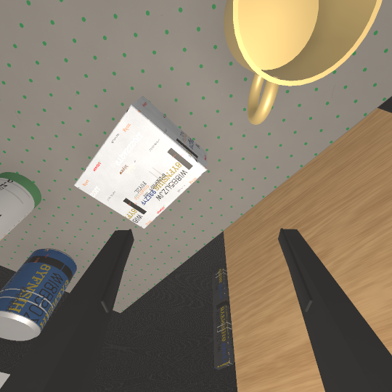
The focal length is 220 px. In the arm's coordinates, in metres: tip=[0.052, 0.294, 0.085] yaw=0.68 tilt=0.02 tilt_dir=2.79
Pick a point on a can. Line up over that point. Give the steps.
Can: pixel (29, 296)
Where the gripper would land: (206, 127)
Gap right in the image ≈ -0.238 m
Gap up in the image ≈ -0.200 m
Image right, in the arm's axes = (cos(yaw), sin(yaw)) = (cos(0.68), sin(0.68)) = (0.778, 0.629)
Image up, in the arm's axes = (-sin(yaw), cos(yaw)) = (-0.629, 0.778)
Move = gap right × image right + gap up × image up = -0.238 × (0.778, 0.629) + (-0.200) × (-0.629, 0.778) = (-0.059, -0.305) m
Target = tip + move = (0.052, 0.294) + (-0.059, -0.305) = (-0.007, -0.011) m
Distance to move = √((-0.059)² + (-0.305)²) = 0.311 m
Lined up before the move (within 0.02 m)? 0.311 ≥ 0.02, so no
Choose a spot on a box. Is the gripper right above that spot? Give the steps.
Box: pixel (143, 165)
Where the gripper would land: (206, 127)
Gap right in the image ≈ -0.065 m
Gap up in the image ≈ -0.025 m
Image right, in the arm's axes = (cos(yaw), sin(yaw)) = (cos(0.68), sin(0.68)) = (0.778, 0.629)
Image up, in the arm's axes = (-sin(yaw), cos(yaw)) = (-0.629, 0.778)
Move = gap right × image right + gap up × image up = -0.065 × (0.778, 0.629) + (-0.025) × (-0.629, 0.778) = (-0.035, -0.060) m
Target = tip + move = (0.052, 0.294) + (-0.035, -0.060) = (0.017, 0.234) m
Distance to move = √((-0.035)² + (-0.060)²) = 0.069 m
Lined up (within 0.02 m)? 0.069 ≥ 0.02, so no
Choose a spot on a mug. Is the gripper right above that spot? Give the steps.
Mug: pixel (292, 41)
Where the gripper would land: (206, 127)
Gap right in the image ≈ 0.078 m
Gap up in the image ≈ 0.077 m
Image right, in the arm's axes = (cos(yaw), sin(yaw)) = (cos(0.68), sin(0.68)) = (0.778, 0.629)
Image up, in the arm's axes = (-sin(yaw), cos(yaw)) = (-0.629, 0.778)
Move = gap right × image right + gap up × image up = 0.078 × (0.778, 0.629) + 0.077 × (-0.629, 0.778) = (0.012, 0.109) m
Target = tip + move = (0.052, 0.294) + (0.012, 0.109) = (0.064, 0.403) m
Distance to move = √(0.012² + 0.109²) = 0.110 m
Lined up (within 0.02 m)? 0.110 ≥ 0.02, so no
